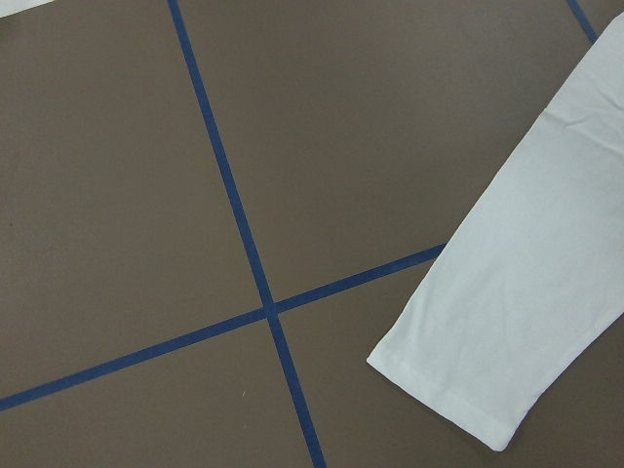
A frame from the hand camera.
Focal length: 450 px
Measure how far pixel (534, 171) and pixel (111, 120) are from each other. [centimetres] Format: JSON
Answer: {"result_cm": 41.6}
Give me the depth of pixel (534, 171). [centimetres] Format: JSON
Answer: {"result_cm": 42.8}
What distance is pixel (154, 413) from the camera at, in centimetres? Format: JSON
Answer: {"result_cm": 38.4}
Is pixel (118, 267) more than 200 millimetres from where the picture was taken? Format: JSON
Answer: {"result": true}
